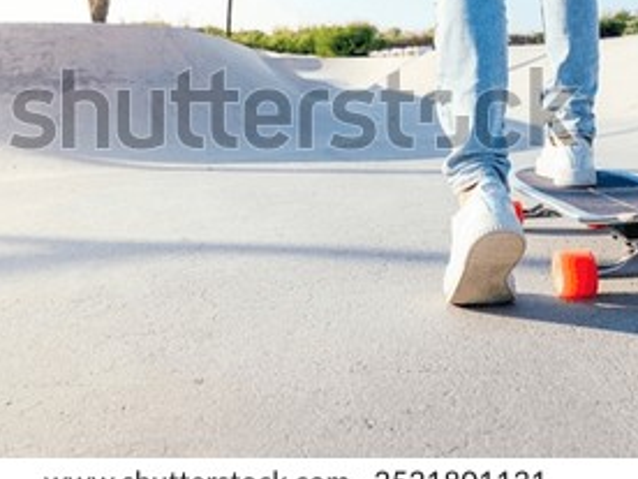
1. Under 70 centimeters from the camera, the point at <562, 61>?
nope
